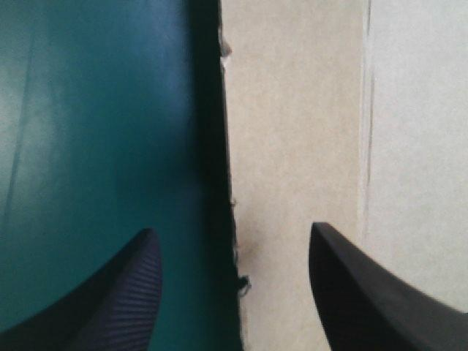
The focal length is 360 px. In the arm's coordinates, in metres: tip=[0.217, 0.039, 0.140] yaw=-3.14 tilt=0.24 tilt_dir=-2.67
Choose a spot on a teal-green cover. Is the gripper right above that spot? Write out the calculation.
Teal-green cover: pixel (87, 145)
Where the gripper would land: (204, 186)
Gap right in the image ≈ -0.053 m
Gap up in the image ≈ 0.025 m
Image right, in the arm's axes = (cos(yaw), sin(yaw)) = (cos(-3.14), sin(-3.14)) = (-1.000, -0.002)
Image up, in the arm's axes = (-sin(yaw), cos(yaw)) = (0.002, -1.000)
Move = gap right × image right + gap up × image up = -0.053 × (-1.000, -0.002) + 0.025 × (0.002, -1.000) = (0.053, -0.025) m
Target = tip + move = (0.217, 0.039) + (0.053, -0.025) = (0.270, 0.014) m
Length of the move = √(0.053² + (-0.025)²) = 0.059 m
Lined up (within 0.02 m)? 0.059 ≥ 0.02, so no
